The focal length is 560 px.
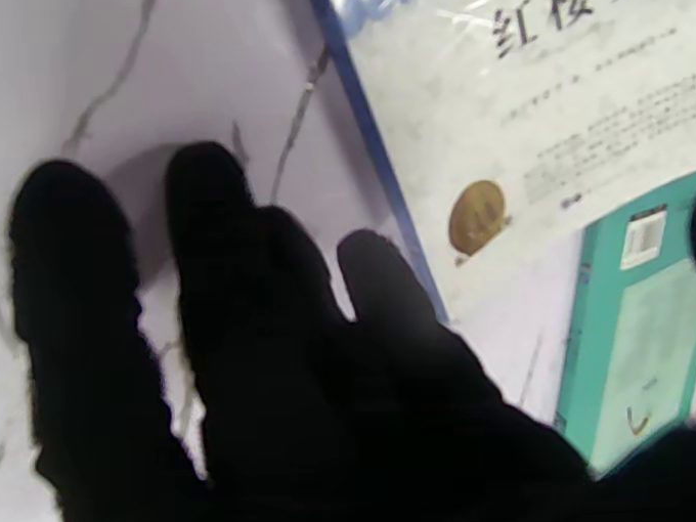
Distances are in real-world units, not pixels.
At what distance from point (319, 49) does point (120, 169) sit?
0.057 m

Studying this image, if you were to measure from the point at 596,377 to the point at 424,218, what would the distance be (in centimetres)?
16.0

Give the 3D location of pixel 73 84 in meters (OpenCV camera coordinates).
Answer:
(-0.054, -0.035, 0.111)

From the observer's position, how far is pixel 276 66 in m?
0.135

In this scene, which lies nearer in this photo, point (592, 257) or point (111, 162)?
point (111, 162)

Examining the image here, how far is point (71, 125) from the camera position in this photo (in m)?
0.113

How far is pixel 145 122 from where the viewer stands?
0.121 meters

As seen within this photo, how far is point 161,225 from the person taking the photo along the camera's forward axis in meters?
0.131

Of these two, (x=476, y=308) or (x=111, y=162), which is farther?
(x=476, y=308)

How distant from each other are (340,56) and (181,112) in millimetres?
44

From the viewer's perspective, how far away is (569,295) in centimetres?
24.9

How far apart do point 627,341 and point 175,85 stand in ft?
0.834

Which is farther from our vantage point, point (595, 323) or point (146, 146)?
point (595, 323)

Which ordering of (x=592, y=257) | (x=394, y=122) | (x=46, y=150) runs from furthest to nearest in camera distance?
(x=592, y=257) → (x=394, y=122) → (x=46, y=150)

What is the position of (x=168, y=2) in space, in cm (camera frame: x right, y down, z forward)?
(-3.7, -5.3, 11.6)

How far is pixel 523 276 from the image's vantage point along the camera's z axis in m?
0.222

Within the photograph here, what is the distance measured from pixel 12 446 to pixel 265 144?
9.0 centimetres

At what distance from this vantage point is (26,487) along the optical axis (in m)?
0.133

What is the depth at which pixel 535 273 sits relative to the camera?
22.7cm

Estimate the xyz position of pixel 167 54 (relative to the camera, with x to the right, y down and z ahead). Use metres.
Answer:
(-0.038, -0.044, 0.119)

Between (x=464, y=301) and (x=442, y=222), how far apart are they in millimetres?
33

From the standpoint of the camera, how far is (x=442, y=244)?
180 millimetres

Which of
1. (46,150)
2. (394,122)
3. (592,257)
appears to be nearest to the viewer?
(46,150)
